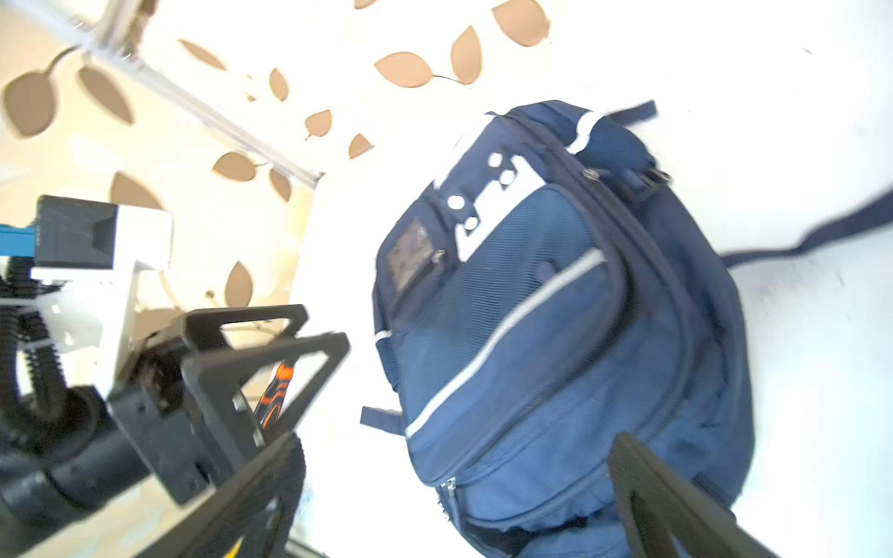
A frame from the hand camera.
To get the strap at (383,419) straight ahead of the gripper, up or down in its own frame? To aim directly at the strap at (383,419), the end effector must shift, in its own frame, down.
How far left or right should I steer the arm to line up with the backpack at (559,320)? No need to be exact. The side-to-side move that centers the gripper on the backpack is 72 mm to the right.
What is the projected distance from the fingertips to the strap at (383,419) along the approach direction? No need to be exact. To be level with the strap at (383,419), the gripper must still advance 253 mm.
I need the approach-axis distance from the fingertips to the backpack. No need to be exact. Looking down the gripper's axis, the fingertips are behind the backpack by 113 mm.
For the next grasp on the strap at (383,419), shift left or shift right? To line up with the strap at (383,419), the gripper must shift left.
